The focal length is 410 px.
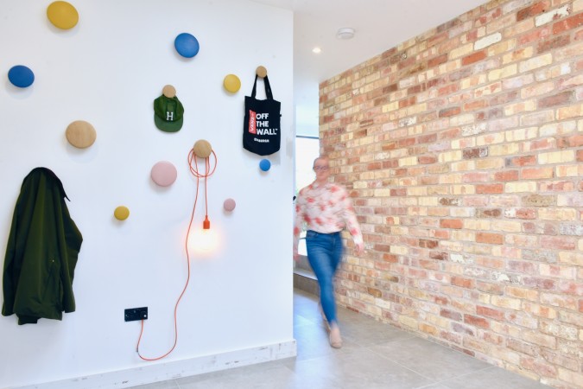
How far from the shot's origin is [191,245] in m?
2.42

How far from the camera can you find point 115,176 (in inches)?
88.1

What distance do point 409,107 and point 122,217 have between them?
88.6 inches

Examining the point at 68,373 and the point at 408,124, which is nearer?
the point at 68,373

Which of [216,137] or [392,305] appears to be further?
[392,305]

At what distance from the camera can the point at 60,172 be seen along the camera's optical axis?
212 centimetres

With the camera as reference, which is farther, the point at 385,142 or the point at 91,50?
the point at 385,142

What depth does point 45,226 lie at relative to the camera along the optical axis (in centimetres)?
200

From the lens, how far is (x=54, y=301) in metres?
1.99

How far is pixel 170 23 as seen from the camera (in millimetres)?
2383

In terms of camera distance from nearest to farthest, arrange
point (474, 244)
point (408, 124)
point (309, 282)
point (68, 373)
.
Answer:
point (68, 373)
point (474, 244)
point (408, 124)
point (309, 282)

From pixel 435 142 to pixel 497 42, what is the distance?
74cm

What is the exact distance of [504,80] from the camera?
2531 millimetres

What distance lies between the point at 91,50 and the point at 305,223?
5.66ft

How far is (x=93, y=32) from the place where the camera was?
2199 mm

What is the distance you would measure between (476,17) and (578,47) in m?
0.74

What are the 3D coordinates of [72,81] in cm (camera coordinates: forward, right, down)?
(215, -115, -59)

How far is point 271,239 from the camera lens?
2.68 metres

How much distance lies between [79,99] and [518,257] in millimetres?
2625

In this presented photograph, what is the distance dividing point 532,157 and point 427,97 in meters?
0.94

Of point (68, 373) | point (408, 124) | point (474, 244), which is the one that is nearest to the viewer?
point (68, 373)

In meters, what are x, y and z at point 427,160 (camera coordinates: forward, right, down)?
(3.05, 1.01, -0.25)

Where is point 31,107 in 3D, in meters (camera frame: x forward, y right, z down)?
(2.07, -1.31, -0.44)
